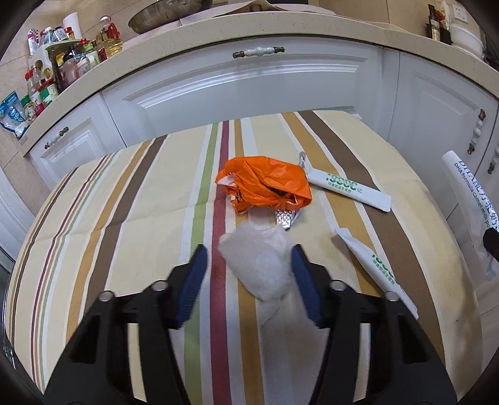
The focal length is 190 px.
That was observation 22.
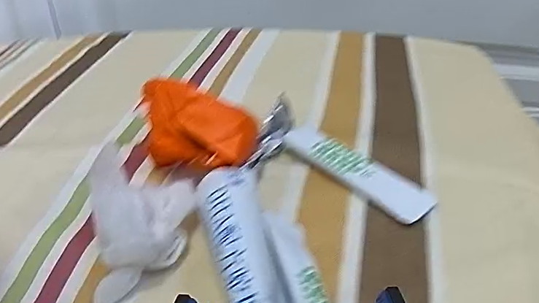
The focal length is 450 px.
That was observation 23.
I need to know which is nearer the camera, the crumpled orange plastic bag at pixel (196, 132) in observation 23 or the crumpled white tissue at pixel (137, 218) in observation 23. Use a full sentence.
In the depth comparison of the crumpled orange plastic bag at pixel (196, 132) in observation 23 and the crumpled white tissue at pixel (137, 218) in observation 23, the closer one is the crumpled white tissue.

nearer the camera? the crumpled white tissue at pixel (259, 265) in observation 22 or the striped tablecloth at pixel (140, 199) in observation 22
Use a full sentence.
Of the crumpled white tissue at pixel (259, 265) in observation 22 and the striped tablecloth at pixel (140, 199) in observation 22, the one in front from the camera's view is the crumpled white tissue.

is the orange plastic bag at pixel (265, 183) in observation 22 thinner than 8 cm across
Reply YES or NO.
YES

